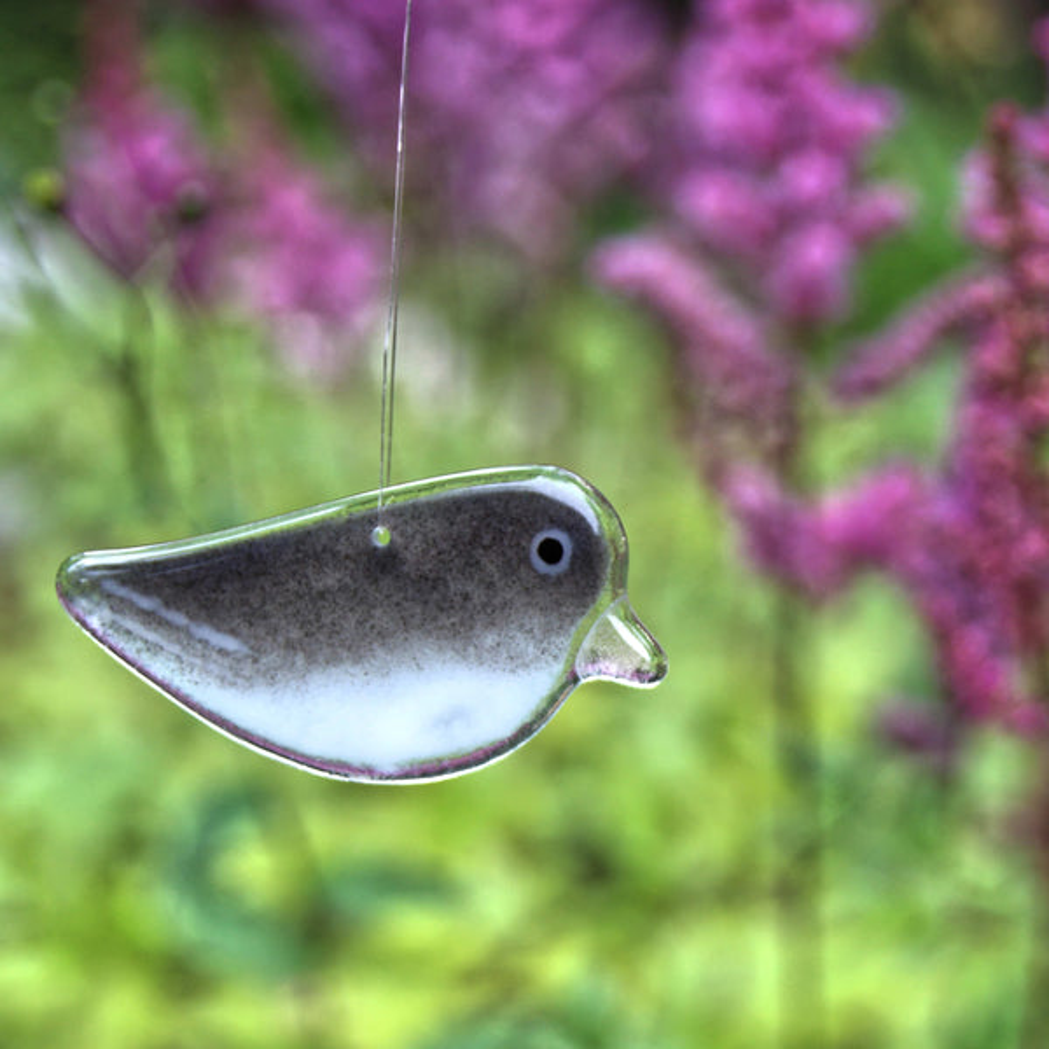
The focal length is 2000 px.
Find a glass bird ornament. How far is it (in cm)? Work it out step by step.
Location: (383, 619)
Edge pixels: (95, 635), (630, 609)
Size in the image = sqrt((630 - 95)^2 + (635 - 609)^2) = 536 px
Actual size ≈ 9.2 cm
Depth = focal length * actual size / size in the image = 2000 * 9.2 / 536 = 34.3 cm
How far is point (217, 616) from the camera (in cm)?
34.7
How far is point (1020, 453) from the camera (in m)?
0.451
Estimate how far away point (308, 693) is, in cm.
34.5
